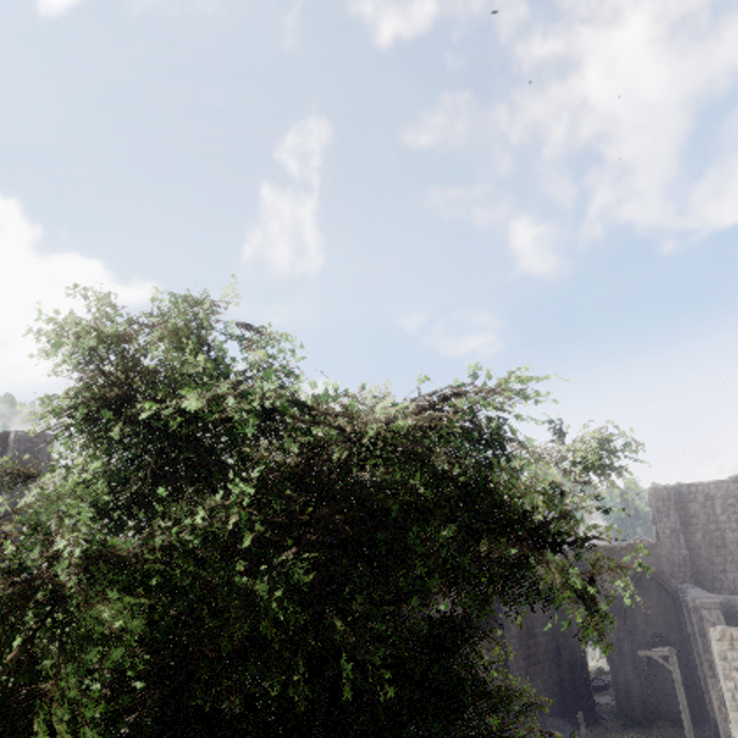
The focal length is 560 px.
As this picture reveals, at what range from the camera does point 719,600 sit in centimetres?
2730

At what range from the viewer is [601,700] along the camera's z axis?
42.1 metres

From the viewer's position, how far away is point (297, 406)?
5.75 m

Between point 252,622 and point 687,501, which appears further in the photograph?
point 687,501

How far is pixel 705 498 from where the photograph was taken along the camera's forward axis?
3715cm

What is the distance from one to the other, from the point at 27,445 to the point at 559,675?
3367cm

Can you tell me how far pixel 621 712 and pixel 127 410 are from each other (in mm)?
39326

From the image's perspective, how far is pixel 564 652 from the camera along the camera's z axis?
37219mm

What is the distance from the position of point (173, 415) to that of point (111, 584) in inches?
97.9

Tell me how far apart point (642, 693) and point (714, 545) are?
394 inches

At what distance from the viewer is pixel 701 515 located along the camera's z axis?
3700 cm

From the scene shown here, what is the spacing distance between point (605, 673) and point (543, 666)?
19818 mm

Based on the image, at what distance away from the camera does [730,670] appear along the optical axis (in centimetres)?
2231

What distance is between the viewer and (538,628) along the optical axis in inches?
1455

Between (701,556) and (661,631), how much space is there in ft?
17.5

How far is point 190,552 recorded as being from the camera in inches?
228

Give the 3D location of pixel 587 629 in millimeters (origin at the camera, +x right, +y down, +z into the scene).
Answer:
(2365, 2774, 6297)

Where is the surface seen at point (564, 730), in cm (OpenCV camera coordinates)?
(1122, 2038, 3386)

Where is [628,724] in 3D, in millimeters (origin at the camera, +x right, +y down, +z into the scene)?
(15306, 20725, 34864)

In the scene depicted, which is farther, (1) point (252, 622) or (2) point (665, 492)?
(2) point (665, 492)
